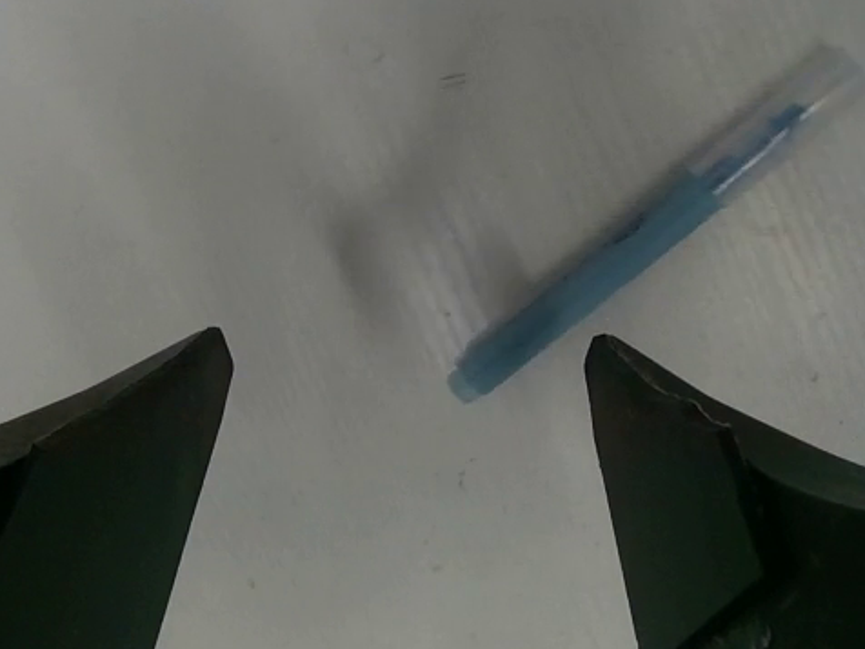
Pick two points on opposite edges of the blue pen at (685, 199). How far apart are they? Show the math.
Physical span ≈ 12.1 cm
Opposite edges: (456, 395), (849, 60)
Span in pixels = √((849 - 456)² + (395 - 60)²) = 516 px
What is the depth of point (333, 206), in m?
0.18
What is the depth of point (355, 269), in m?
0.19
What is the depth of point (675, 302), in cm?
17.3
